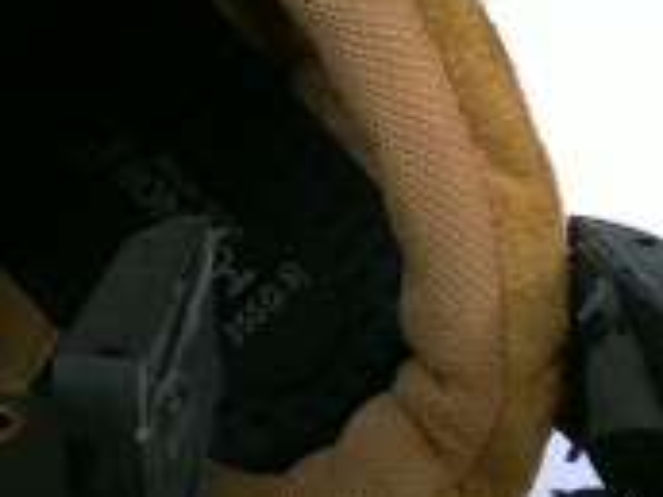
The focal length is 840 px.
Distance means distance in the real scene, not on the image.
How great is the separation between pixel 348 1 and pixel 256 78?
99mm

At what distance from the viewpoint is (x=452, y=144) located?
8.9cm

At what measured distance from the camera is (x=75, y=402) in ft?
0.239

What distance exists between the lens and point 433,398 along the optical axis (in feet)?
0.322

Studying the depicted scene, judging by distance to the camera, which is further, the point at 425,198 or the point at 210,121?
the point at 210,121

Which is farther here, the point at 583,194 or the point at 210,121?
the point at 583,194

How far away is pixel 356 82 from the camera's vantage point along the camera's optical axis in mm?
92

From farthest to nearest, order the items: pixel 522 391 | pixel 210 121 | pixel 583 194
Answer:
pixel 583 194 → pixel 210 121 → pixel 522 391

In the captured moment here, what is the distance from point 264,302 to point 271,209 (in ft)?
0.068

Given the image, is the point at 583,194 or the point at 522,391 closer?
the point at 522,391

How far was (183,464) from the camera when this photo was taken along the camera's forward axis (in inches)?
3.34

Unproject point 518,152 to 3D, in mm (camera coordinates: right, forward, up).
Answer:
(19, 87, 10)

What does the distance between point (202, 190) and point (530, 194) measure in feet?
0.367

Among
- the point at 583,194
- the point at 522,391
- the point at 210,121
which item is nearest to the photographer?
the point at 522,391

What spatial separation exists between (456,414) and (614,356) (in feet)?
0.057

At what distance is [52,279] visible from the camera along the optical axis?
0.606 feet

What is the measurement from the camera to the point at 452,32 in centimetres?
8.7

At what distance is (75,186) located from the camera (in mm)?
184

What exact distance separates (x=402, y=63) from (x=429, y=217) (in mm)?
17

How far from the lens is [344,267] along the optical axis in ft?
0.611

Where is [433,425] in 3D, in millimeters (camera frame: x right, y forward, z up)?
(12, 98, -21)

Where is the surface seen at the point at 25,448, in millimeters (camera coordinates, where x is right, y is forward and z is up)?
(-25, 67, -16)

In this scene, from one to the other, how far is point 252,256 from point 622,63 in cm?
12.0
